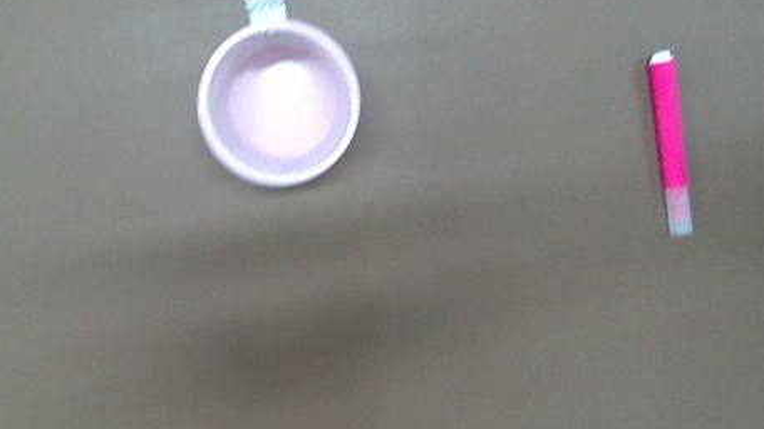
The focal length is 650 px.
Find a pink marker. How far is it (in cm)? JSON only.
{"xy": [662, 64], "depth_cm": 45.1}
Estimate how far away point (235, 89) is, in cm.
43.9
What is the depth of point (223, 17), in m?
0.442
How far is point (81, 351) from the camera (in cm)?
49.5
